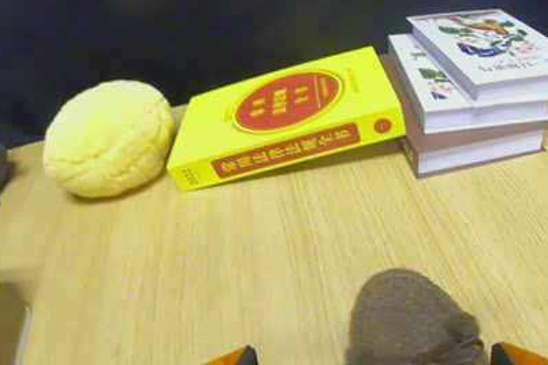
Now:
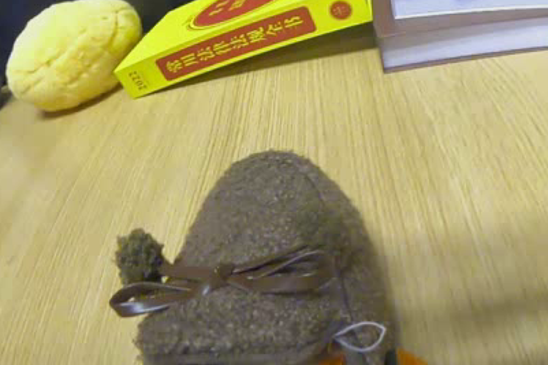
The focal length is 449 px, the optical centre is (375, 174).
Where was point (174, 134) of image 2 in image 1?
[247, 233]
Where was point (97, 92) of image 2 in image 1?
[140, 182]
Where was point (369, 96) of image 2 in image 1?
[412, 200]
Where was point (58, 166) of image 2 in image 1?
[126, 257]
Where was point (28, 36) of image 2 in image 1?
[66, 123]
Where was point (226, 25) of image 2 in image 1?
[281, 133]
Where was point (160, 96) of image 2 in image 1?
[213, 192]
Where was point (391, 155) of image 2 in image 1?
[448, 254]
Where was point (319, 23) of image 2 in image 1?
[363, 136]
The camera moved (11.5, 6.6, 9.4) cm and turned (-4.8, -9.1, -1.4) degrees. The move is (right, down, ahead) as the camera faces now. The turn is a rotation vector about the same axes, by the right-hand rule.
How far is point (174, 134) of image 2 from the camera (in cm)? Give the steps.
Same point in image 1: (247, 233)
Lens distortion: too large to triangulate
Depth by eye ≈ 35.6 cm
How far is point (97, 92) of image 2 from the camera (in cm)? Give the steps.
Same point in image 1: (140, 182)
Lens distortion: too large to triangulate
Depth by eye ≈ 43.3 cm
